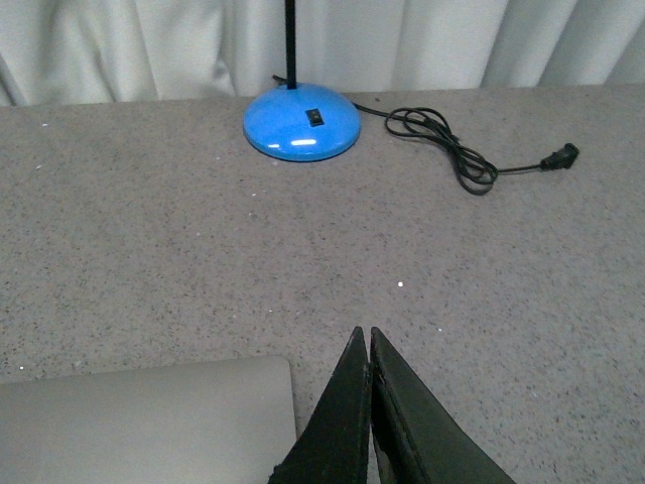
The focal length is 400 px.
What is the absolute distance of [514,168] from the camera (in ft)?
1.421

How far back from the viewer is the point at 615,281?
351 millimetres

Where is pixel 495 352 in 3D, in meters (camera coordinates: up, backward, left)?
(-0.080, -0.305, -0.131)

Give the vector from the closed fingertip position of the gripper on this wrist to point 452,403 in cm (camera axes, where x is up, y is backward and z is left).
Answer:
(-8.7, -17.8, -8.2)

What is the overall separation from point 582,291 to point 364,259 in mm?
189

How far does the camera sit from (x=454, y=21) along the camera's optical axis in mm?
489

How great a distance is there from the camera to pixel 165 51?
1.488 ft

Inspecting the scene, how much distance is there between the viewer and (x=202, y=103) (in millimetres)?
503

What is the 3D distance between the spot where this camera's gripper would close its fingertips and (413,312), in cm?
23.5

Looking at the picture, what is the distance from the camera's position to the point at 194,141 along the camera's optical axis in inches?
17.92

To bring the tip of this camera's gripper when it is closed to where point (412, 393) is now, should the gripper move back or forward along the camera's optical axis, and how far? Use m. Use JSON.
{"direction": "back", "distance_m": 0.026}

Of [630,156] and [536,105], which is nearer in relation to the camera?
[630,156]

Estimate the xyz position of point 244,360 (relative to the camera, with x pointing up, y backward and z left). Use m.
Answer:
(-0.080, -0.284, 0.056)

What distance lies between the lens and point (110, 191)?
400 mm

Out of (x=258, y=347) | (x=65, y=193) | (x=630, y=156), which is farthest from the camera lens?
(x=630, y=156)

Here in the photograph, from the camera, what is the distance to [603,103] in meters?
0.541

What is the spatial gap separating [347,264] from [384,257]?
3.5 centimetres

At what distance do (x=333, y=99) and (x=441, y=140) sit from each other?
0.446 ft

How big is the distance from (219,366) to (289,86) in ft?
1.105

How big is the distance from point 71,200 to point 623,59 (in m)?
0.720

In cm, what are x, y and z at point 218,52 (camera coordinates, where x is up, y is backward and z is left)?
(22.7, -46.6, 12.3)

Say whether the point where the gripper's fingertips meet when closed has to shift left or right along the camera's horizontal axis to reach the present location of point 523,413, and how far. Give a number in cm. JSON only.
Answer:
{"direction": "right", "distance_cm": 13.1}

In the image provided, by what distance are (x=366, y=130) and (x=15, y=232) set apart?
37.4cm

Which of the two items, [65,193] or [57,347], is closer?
[57,347]

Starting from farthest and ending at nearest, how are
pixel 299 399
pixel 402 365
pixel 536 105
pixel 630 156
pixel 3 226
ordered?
pixel 536 105 → pixel 630 156 → pixel 3 226 → pixel 299 399 → pixel 402 365

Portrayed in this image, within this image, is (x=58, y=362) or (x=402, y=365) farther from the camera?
(x=58, y=362)

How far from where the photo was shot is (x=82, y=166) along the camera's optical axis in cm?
42.2
